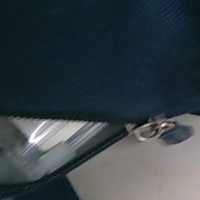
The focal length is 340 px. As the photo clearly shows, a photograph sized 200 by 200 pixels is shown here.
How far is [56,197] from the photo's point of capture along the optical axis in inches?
6.22

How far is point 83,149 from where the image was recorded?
115mm

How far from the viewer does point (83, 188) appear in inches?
6.41

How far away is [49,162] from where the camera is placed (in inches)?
4.49

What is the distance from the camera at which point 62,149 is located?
11.3 cm

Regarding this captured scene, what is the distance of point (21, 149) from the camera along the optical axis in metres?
0.114

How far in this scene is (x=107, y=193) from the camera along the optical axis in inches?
6.36

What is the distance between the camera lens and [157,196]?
0.160 m

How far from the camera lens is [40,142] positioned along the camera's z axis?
0.112 meters
